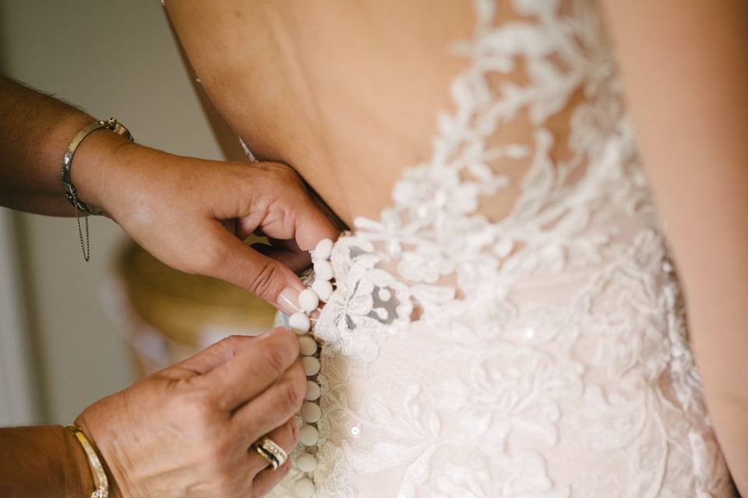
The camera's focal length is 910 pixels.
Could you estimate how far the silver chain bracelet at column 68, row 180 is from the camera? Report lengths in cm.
56.0
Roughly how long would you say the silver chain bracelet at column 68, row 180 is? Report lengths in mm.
85
